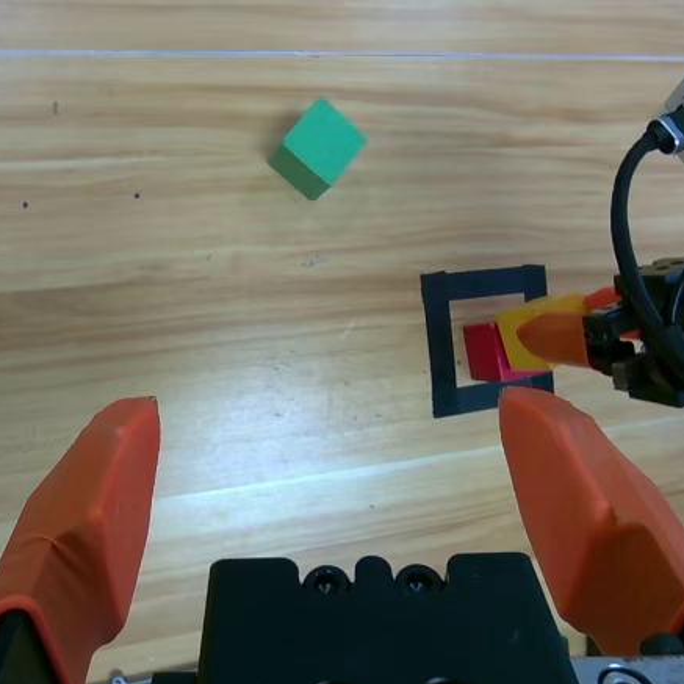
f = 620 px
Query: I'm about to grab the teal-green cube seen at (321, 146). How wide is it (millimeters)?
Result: Looks like 54 mm.
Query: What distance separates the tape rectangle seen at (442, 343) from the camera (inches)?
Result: Looks like 17.4 in.
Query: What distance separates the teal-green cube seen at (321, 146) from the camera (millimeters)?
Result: 374 mm or so.
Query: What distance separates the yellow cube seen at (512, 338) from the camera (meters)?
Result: The camera is 0.396 m from the yellow cube seen at (512, 338).
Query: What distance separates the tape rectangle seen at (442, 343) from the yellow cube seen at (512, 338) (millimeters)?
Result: Close to 57 mm.
